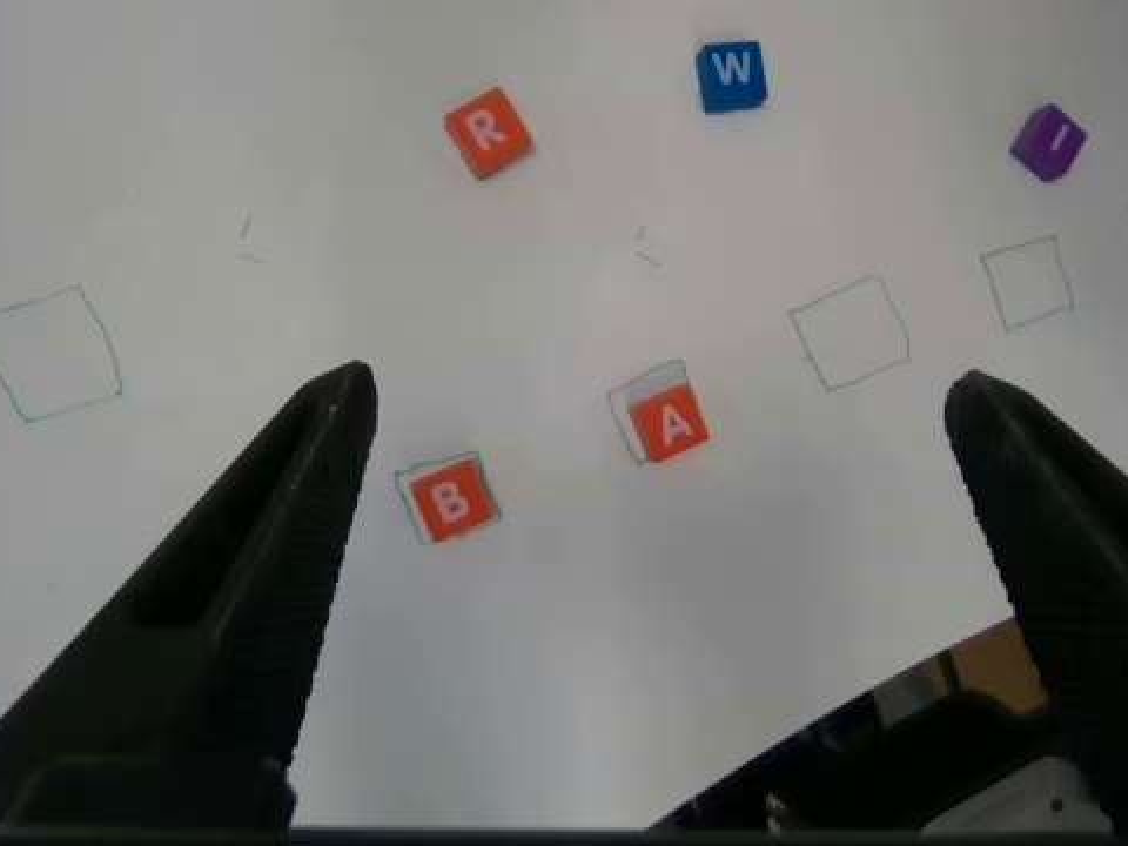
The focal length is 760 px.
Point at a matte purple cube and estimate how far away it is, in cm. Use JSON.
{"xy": [1051, 139], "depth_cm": 41.7}
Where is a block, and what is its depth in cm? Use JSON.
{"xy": [487, 130], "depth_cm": 34.9}
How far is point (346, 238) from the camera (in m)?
0.351
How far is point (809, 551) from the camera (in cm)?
40.3
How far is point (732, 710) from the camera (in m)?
0.393
